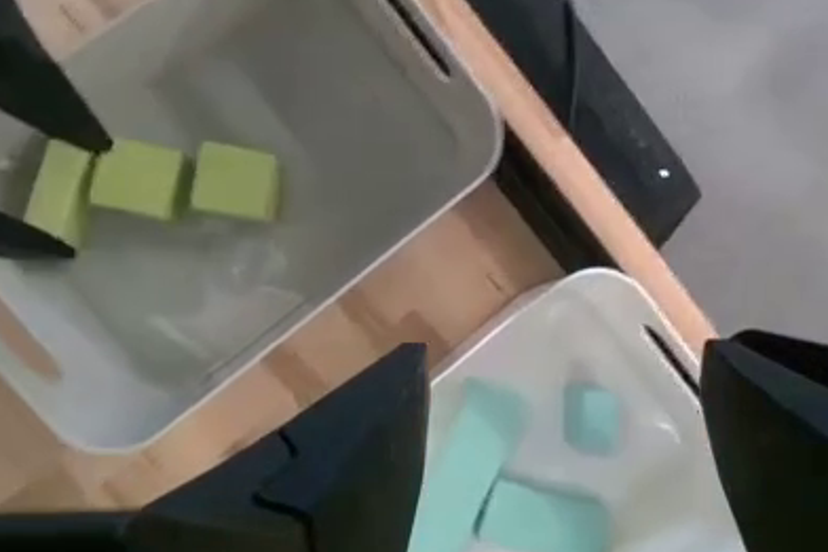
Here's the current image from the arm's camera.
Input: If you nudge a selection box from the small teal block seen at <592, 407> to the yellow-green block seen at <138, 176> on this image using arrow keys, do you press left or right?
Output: left
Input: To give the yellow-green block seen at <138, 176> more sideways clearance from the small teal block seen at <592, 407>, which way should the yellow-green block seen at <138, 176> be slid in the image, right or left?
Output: left
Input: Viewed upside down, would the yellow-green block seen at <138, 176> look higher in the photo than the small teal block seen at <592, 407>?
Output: no
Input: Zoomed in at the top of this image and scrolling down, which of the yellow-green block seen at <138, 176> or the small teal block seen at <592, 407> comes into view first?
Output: the yellow-green block
